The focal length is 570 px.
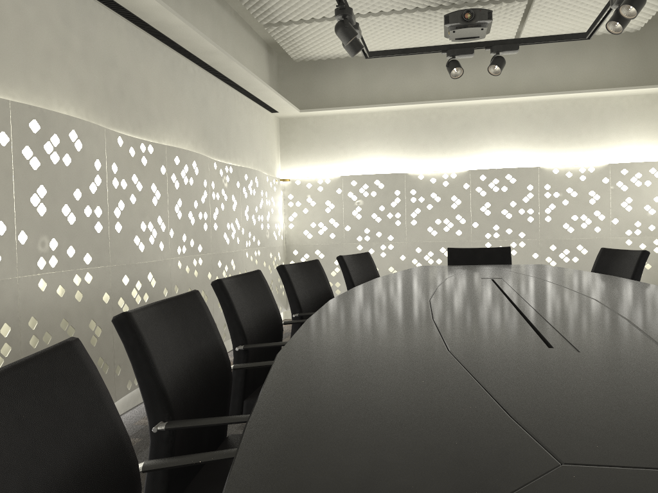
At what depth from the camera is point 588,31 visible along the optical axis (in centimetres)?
354

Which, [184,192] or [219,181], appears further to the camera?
[219,181]

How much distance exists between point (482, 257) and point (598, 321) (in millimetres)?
2401

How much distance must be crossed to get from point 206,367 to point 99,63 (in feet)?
6.45

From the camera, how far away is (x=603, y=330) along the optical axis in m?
1.31

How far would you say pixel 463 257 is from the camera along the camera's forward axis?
382 cm

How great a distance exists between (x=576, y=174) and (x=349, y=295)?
373cm

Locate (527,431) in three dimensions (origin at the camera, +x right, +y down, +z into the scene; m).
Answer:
(0.24, 0.23, 0.69)

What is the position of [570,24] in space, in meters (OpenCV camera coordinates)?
(1.94, -1.78, 4.58)

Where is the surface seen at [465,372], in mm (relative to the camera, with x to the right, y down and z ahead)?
(233, 215, 971)

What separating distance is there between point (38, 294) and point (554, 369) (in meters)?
1.97

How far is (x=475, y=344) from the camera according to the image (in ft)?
3.93

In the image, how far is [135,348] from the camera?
1.10 metres

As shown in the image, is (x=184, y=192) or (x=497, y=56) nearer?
(x=184, y=192)

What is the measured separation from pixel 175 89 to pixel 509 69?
3216mm

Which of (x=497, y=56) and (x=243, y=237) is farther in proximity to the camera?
(x=243, y=237)

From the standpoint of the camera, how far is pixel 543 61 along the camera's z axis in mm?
5201

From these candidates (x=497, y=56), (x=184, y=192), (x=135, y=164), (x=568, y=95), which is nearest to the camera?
(x=135, y=164)

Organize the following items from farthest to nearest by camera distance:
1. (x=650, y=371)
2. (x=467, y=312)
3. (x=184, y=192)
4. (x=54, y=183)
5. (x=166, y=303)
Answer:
(x=184, y=192), (x=54, y=183), (x=467, y=312), (x=166, y=303), (x=650, y=371)

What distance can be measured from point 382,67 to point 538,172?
1.77 m

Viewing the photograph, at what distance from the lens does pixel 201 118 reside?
12.7 feet

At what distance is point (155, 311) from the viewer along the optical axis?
1265 millimetres

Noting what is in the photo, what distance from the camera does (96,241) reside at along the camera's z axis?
8.52ft
